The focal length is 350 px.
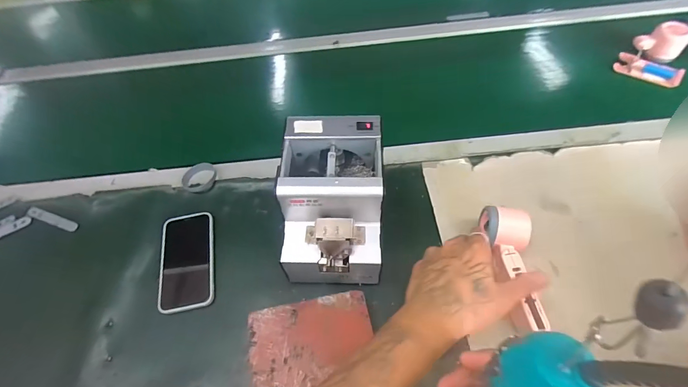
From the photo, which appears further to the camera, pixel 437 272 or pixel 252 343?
pixel 252 343

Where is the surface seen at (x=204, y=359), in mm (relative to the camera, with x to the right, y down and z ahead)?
(-176, 210, 434)

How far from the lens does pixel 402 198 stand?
548 millimetres

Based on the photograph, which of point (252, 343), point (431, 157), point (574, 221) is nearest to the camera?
point (252, 343)

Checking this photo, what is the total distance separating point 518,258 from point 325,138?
0.931 ft

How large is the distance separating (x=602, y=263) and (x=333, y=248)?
1.154ft

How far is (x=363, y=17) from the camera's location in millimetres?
1599

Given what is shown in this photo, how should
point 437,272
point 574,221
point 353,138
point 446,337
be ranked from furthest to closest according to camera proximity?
point 574,221, point 353,138, point 437,272, point 446,337

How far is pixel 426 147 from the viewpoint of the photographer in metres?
0.60

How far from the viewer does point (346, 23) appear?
1628mm

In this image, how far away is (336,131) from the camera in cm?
44.4

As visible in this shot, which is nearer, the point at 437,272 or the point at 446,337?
the point at 446,337

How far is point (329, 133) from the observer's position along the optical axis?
0.44 meters

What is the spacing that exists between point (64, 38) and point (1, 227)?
3.188 feet

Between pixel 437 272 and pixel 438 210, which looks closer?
pixel 437 272

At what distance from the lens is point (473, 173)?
0.57m

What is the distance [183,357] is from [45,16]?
1.47 m

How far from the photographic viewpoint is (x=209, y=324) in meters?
0.46

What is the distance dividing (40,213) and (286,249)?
430mm

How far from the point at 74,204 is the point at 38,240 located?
0.239 feet

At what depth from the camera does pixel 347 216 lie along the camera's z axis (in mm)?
437

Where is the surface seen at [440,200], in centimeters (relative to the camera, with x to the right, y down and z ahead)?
(14.9, 1.1, 54.6)

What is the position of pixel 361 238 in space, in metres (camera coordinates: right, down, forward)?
(0.021, 0.055, 0.431)
